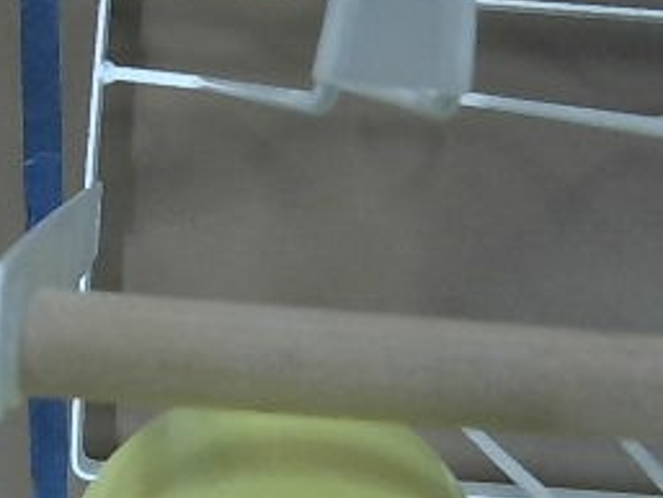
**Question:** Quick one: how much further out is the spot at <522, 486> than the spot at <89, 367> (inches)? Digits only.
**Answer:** 7.5

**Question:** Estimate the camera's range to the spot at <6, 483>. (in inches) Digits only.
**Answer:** 12.5

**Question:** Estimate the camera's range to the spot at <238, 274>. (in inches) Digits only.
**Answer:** 12.5

